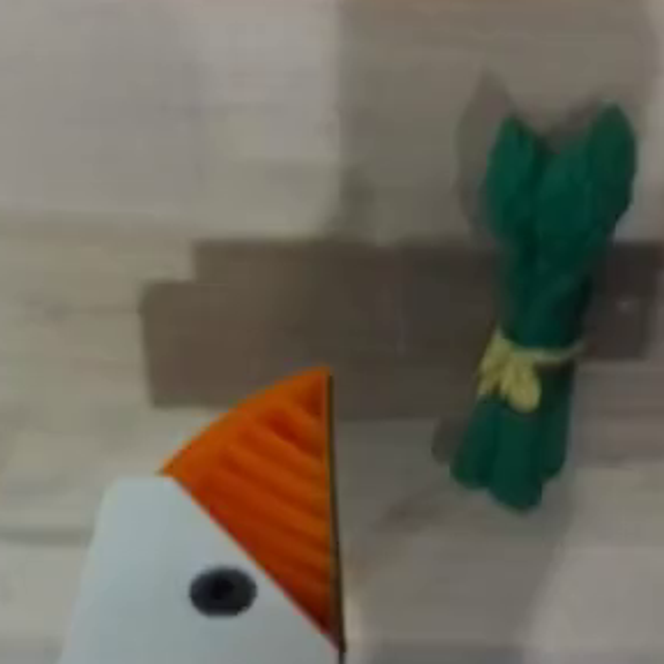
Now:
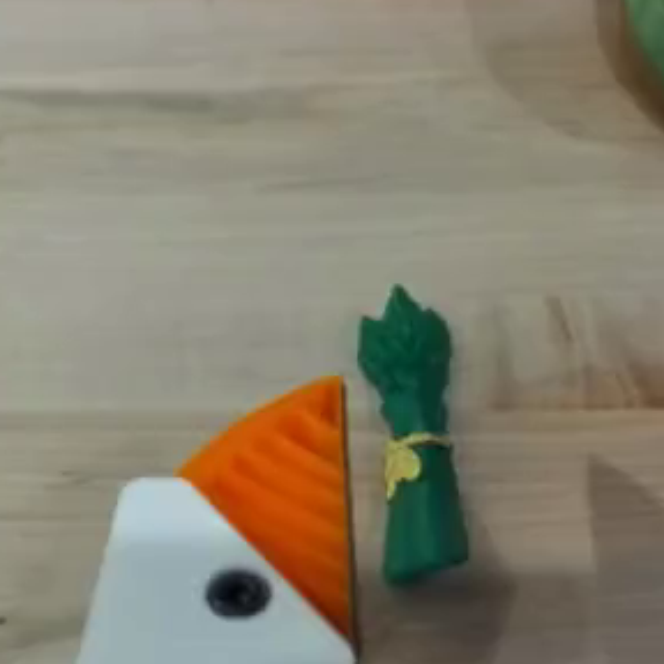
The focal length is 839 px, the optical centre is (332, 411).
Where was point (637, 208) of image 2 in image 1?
hidden
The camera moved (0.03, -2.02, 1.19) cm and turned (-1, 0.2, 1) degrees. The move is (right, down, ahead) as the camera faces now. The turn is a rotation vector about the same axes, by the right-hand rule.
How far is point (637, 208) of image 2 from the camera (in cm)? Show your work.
Match in image 1: hidden, so can't triangulate
Estimated depth ≈ 19.9 cm
